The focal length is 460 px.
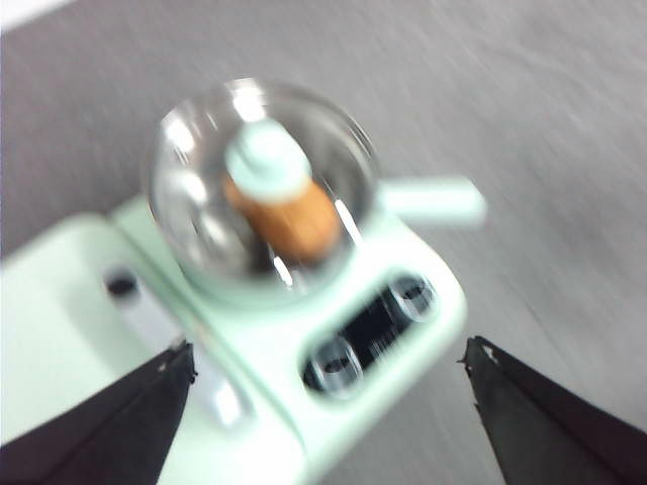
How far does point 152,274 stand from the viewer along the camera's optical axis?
13.45 inches

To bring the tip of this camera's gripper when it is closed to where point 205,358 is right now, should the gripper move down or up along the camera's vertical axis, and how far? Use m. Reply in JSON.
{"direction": "down", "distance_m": 0.040}

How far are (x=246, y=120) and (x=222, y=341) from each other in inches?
6.39

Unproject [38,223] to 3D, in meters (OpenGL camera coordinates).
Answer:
(-0.272, 0.018, -0.430)

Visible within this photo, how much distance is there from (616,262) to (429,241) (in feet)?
0.646

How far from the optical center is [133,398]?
92 millimetres

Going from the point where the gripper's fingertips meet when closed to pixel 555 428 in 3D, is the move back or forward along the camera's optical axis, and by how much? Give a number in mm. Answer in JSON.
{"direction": "back", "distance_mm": 42}

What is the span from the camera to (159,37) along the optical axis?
0.532 m

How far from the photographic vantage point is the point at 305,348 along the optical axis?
352mm

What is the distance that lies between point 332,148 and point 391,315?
0.142 meters

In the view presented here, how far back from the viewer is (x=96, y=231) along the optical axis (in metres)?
0.338

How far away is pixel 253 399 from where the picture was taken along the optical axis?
302mm

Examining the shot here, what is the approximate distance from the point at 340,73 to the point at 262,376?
367 millimetres

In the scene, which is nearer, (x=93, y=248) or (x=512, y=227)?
(x=93, y=248)

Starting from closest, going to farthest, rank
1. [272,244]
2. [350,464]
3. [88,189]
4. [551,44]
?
[272,244] → [350,464] → [88,189] → [551,44]

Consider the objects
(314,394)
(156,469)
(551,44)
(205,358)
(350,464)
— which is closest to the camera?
(156,469)

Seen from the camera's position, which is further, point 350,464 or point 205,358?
point 350,464

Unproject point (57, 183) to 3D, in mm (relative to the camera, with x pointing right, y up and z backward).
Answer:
(-266, 58, -448)

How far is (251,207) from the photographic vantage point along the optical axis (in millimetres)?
304

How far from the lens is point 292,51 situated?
547 millimetres

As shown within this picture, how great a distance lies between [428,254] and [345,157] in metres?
0.124

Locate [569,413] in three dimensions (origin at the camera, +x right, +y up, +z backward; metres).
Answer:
(0.042, -0.030, -0.082)

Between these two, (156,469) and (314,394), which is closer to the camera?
(156,469)

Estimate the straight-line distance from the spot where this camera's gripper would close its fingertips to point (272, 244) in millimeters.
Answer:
197

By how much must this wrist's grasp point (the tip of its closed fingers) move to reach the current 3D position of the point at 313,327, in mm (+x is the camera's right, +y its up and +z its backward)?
(-14, -37, -236)

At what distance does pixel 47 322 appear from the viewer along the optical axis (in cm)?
31.1

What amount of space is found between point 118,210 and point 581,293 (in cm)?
46.1
